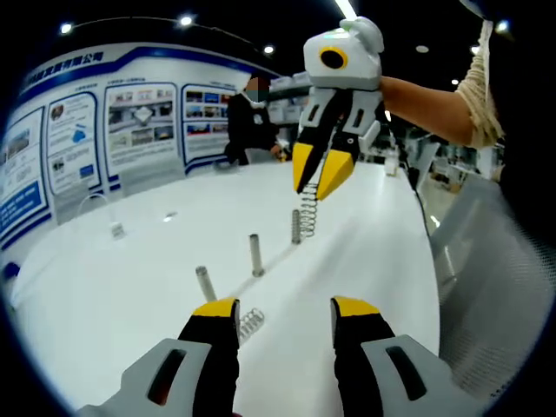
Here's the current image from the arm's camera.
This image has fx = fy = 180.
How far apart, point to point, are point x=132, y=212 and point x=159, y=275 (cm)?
44.2 centimetres

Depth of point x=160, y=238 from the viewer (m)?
0.326 metres

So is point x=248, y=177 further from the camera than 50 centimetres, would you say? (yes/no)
Yes

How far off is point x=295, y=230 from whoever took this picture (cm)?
29.6 centimetres

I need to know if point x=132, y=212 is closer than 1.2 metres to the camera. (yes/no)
Yes

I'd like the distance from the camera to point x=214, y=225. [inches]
15.1 inches

